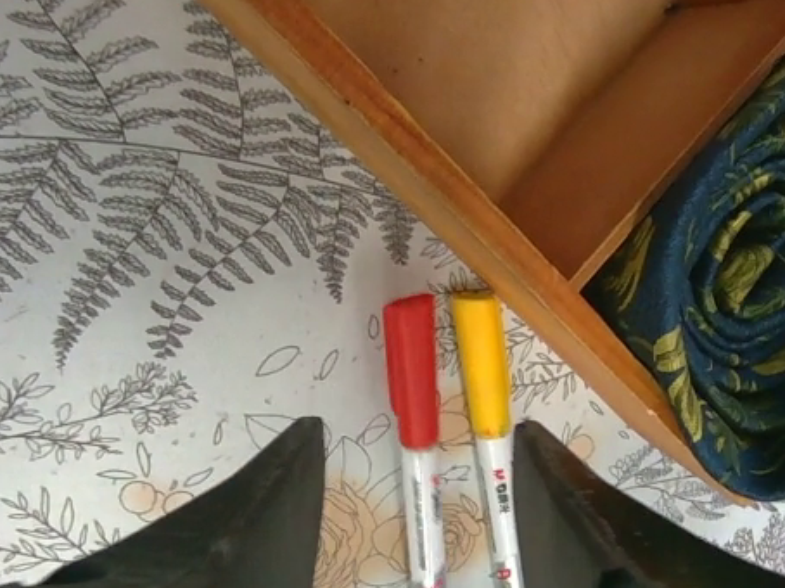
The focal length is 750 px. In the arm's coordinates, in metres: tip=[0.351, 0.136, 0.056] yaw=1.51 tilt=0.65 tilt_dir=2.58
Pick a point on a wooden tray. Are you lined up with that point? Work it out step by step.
Wooden tray: at (524, 57)
Going straight down, the gripper lands at: (349, 348)
Offset right in the picture ≈ 0.046 m
Offset up in the picture ≈ 0.072 m
Picture right, in the arm's axes = (cos(yaw), sin(yaw)) = (cos(1.51), sin(1.51)) = (0.061, 0.998)
Picture up, in the arm's axes = (-sin(yaw), cos(yaw)) = (-0.998, 0.061)
Move = offset right × picture right + offset up × picture up = 0.046 × (0.061, 0.998) + 0.072 × (-0.998, 0.061) = (-0.069, 0.050) m
New position = tip + move = (0.351, 0.136) + (-0.069, 0.050) = (0.282, 0.186) m
Distance to move = √((-0.069)² + 0.050²) = 0.085 m
Lined up (within 0.02 m)? 0.085 ≥ 0.02, so no
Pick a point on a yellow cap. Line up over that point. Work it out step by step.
Yellow cap: at (472, 305)
Going straight down, the gripper lands at: (349, 348)
Offset right in the picture ≈ 0.030 m
Offset up in the picture ≈ 0.012 m
Picture right, in the arm's axes = (cos(yaw), sin(yaw)) = (cos(1.51), sin(1.51)) = (0.061, 0.998)
Picture up, in the arm's axes = (-sin(yaw), cos(yaw)) = (-0.998, 0.061)
Move = offset right × picture right + offset up × picture up = 0.030 × (0.061, 0.998) + 0.012 × (-0.998, 0.061) = (-0.010, 0.031) m
New position = tip + move = (0.351, 0.136) + (-0.010, 0.031) = (0.341, 0.167) m
Distance to move = √((-0.010)² + 0.031²) = 0.033 m
Lined up before moving (within 0.02 m)? 0.033 ≥ 0.02, so no
